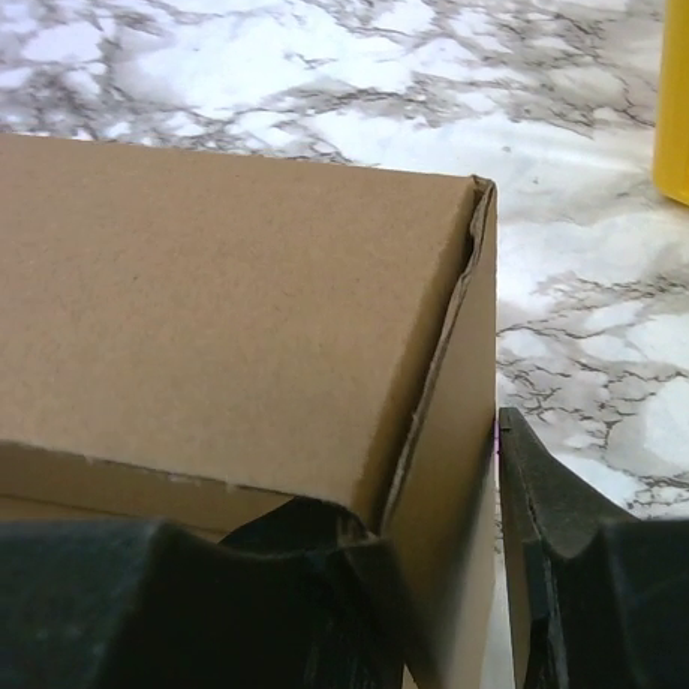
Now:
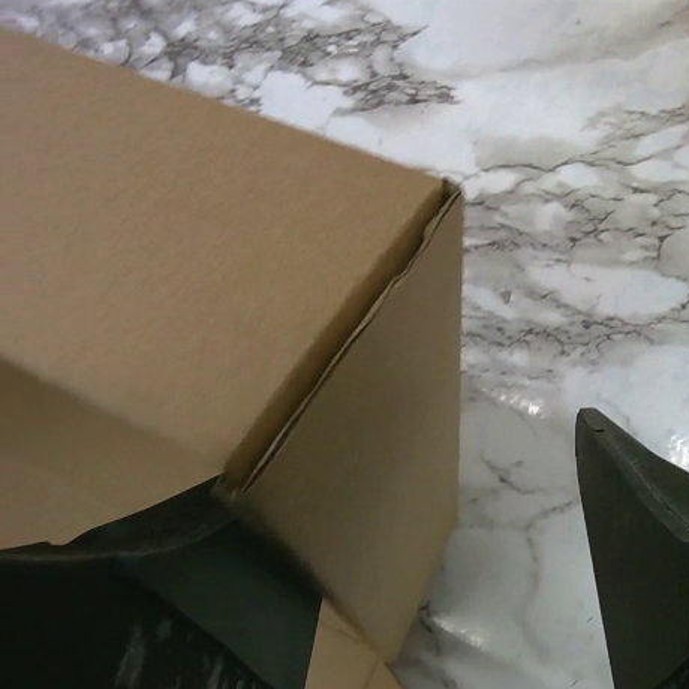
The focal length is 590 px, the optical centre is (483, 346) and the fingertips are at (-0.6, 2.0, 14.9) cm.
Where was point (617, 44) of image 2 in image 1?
[574, 208]
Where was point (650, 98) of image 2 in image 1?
[605, 268]
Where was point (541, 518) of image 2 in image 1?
out of view
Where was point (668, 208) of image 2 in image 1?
[618, 391]
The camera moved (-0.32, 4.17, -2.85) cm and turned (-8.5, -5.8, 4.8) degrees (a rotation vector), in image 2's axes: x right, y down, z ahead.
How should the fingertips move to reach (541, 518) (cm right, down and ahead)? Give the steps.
Same point in image 1: out of view, so can't triangulate
Estimated depth ≈ 25.9 cm
Right of the camera = (x - centre x) · depth / focal length = (541 - 483) · 25.9 / 590 = 2.5 cm
Down from the camera = (y - centre y) · depth / focal length = (518 - 346) · 25.9 / 590 = 7.6 cm
From the fingertips = (right, down, depth) - fingertips = (2.5, 7.6, 25.9) - (-0.6, 2.0, 14.9) = (3.1, 5.6, 11.0) cm
If I closed now, would that point be between the fingertips? no
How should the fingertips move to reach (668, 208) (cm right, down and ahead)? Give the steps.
Same point in image 1: (618, 391)
Lens distortion: small
With the camera's turn undone = (618, 391) rotated by (8.5, 5.8, -4.8) degrees = (683, 289)
Shift in y = 289 - 208 = 81 px
Pixels from centre = 289 - 346 = -57 px
Depth = (focal length · move down - pixels from centre · move ahead) / shift = (590 · 4.17 - (-57) · (-2.85)) / 81 = (2460.3 - 162.45) / 81 = 2297.85 / 81 = 28.4 cm
Right of the camera = (x - centre x) · depth / focal length = (668 - 483) · 28.4 / 590 = 8.9 cm
Down from the camera = (y - centre y) · depth / focal length = (208 - 346) · 28.4 / 590 = -6.6 cm
From the fingertips = (right, down, depth) - fingertips = (8.9, -6.6, 28.4) - (-0.6, 2.0, 14.9) = (9.5, -8.6, 13.5) cm
If I closed now, would that point be between the fingertips? no
